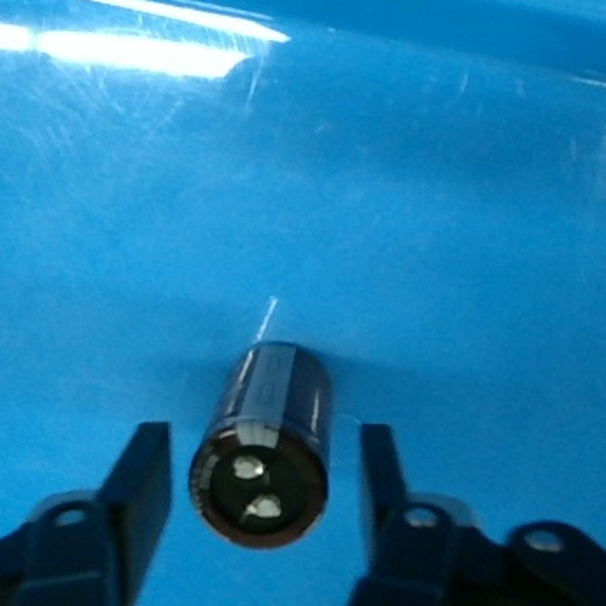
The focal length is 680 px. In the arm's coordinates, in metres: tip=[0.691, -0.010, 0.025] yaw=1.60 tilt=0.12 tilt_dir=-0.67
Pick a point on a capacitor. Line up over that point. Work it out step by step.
Capacitor: pixel (267, 415)
Spot straight below the gripper: (262, 484)
Gap right in the picture ≈ 0.004 m
Gap up in the picture ≈ 0.026 m
Picture right, in the arm's axes = (cos(yaw), sin(yaw)) = (cos(1.60), sin(1.60)) = (-0.029, 1.000)
Picture up, in the arm's axes = (-sin(yaw), cos(yaw)) = (-1.000, -0.029)
Move = gap right × picture right + gap up × picture up = 0.004 × (-0.029, 1.000) + 0.026 × (-1.000, -0.029) = (-0.026, 0.003) m
New position = tip + move = (0.691, -0.010) + (-0.026, 0.003) = (0.665, -0.007) m
Distance to move = √((-0.026)² + 0.003²) = 0.026 m
Lined up to begin with (within 0.02 m)? 0.026 ≥ 0.02, so no
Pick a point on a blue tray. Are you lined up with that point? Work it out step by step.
Blue tray: pixel (528, 239)
Spot straight below the gripper: (262, 484)
Gap right in the picture ≈ 0.067 m
Gap up in the picture ≈ 0.056 m
Picture right, in the arm's axes = (cos(yaw), sin(yaw)) = (cos(1.60), sin(1.60)) = (-0.029, 1.000)
Picture up, in the arm's axes = (-sin(yaw), cos(yaw)) = (-1.000, -0.029)
Move = gap right × picture right + gap up × picture up = 0.067 × (-0.029, 1.000) + 0.056 × (-1.000, -0.029) = (-0.058, 0.065) m
New position = tip + move = (0.691, -0.010) + (-0.058, 0.065) = (0.633, 0.055) m
Distance to move = √((-0.058)² + 0.065²) = 0.087 m
Lined up (within 0.02 m)? 0.087 ≥ 0.02, so no
